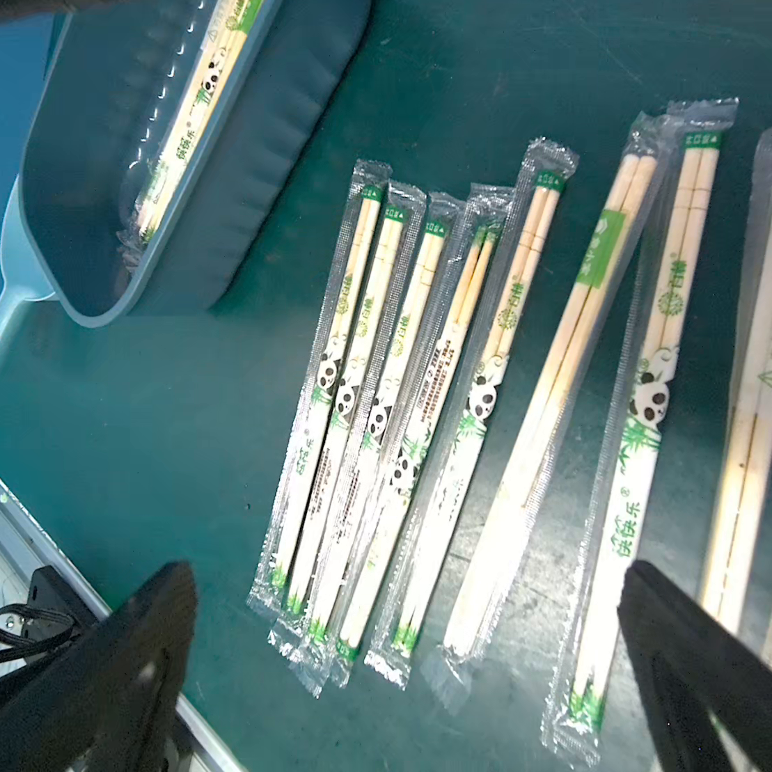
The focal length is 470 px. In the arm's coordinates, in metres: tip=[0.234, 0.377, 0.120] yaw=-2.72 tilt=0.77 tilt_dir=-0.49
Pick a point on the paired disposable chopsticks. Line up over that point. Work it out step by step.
Paired disposable chopsticks: pixel (642, 401)
Spot straight below the gripper: (536, 505)
Offset right in the image ~ 0.040 m
Offset up in the image ~ 0.038 m
Image right, in the arm's axes = (cos(yaw), sin(yaw)) = (cos(-2.72), sin(-2.72)) = (-0.912, -0.409)
Image up, in the arm's axes = (-sin(yaw), cos(yaw)) = (0.409, -0.912)
Move = offset right * image right + offset up * image up = 0.040 * (-0.912, -0.409) + 0.038 * (0.409, -0.912) = (-0.021, -0.051) m
New position = tip + move = (0.234, 0.377) + (-0.021, -0.051) = (0.213, 0.326) m
Distance to move = sqrt((-0.021)**2 + (-0.051)**2) = 0.055 m
Lined up already (within 0.02 m)? 0.055 >= 0.02, so no
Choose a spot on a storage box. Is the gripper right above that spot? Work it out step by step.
Storage box: pixel (280, 154)
Spot straight below the gripper: (536, 505)
Offset right in the image ~ -0.125 m
Offset up in the image ~ 0.159 m
Image right, in the arm's axes = (cos(yaw), sin(yaw)) = (cos(-2.72), sin(-2.72)) = (-0.912, -0.409)
Image up, in the arm's axes = (-sin(yaw), cos(yaw)) = (0.409, -0.912)
Move = offset right * image right + offset up * image up = -0.125 * (-0.912, -0.409) + 0.159 * (0.409, -0.912) = (0.179, -0.094) m
New position = tip + move = (0.234, 0.377) + (0.179, -0.094) = (0.413, 0.283) m
Distance to move = sqrt(0.179**2 + (-0.094)**2) = 0.202 m
Lined up (within 0.02 m)? 0.202 >= 0.02, so no
